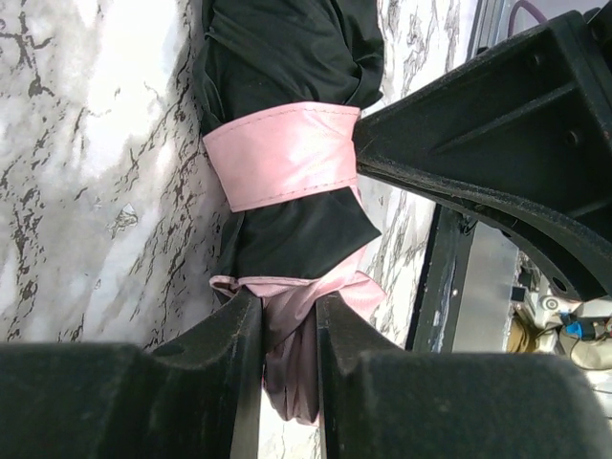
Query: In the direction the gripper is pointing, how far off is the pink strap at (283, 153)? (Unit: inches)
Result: 0.7 in from the fingertips.
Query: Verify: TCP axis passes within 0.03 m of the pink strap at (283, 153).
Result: no
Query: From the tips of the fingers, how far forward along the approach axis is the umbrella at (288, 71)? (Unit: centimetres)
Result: Around 4.3 cm to go.
